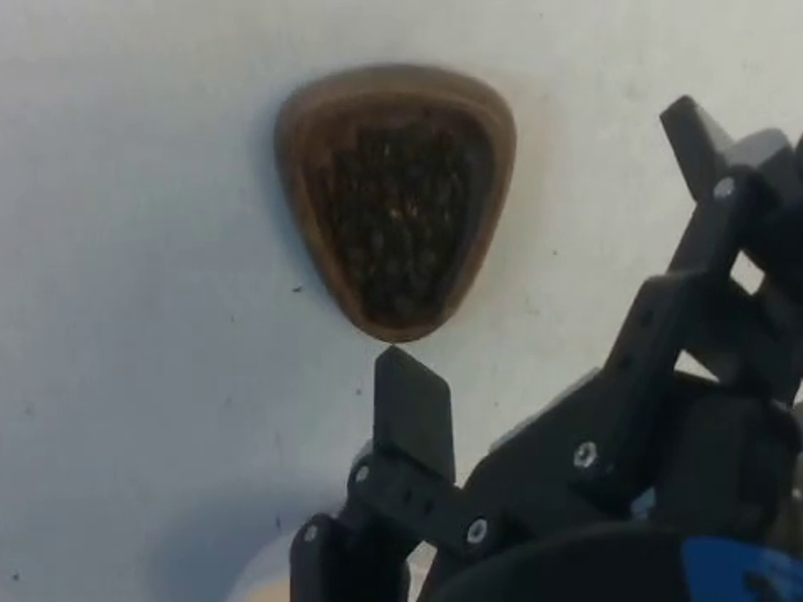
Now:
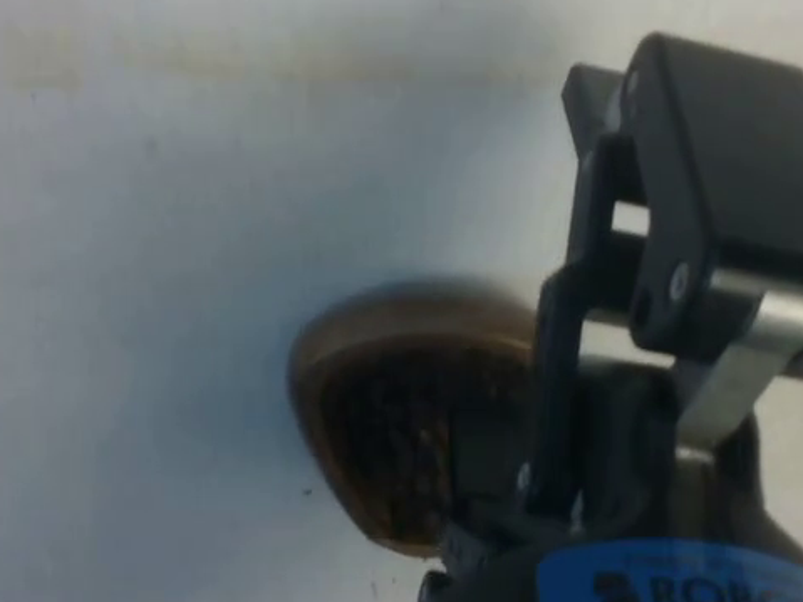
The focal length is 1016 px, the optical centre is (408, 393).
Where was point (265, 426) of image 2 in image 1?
[254, 219]
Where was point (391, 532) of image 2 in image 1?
[366, 316]
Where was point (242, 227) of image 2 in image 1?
[231, 12]
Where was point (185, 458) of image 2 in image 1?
[184, 252]
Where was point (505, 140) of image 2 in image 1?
out of view
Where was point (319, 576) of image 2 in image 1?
[306, 379]
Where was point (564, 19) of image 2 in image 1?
out of view
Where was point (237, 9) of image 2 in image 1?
out of view
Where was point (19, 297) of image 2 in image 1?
[39, 84]
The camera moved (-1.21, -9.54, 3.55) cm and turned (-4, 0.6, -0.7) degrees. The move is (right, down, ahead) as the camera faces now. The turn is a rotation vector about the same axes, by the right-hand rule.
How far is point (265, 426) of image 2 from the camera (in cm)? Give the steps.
In image 1: (254, 219)
Lens distortion: small
With the camera's turn undone = (254, 219) rotated by (4, -0.6, 0.7) degrees = (243, 143)
Disparity in y = 143 - 426 = -283 px
Pixels from centre = 143 - 393 = -250 px
Depth = (focal length * move down - pixels from centre * move ahead) / disparity = (1016 * (-9.54) - (-250) * 3.55) / (-283) = (-9692.64 - (-887.5)) / (-283) = -8805.14 / (-283) = 31.1 cm
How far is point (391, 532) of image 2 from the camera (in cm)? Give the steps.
In image 1: (366, 316)
Lens distortion: small
With the camera's turn undone = (366, 316) rotated by (4, -0.6, 0.7) degrees = (356, 244)
Disparity in y = 244 - 532 = -288 px
Pixels from centre = 244 - 393 = -149 px
Depth = (focal length * move down - pixels from centre * move ahead) / disparity = (1016 * (-9.54) - (-149) * 3.55) / (-288) = (-9692.64 - (-528.95)) / (-288) = -9163.69 / (-288) = 31.8 cm
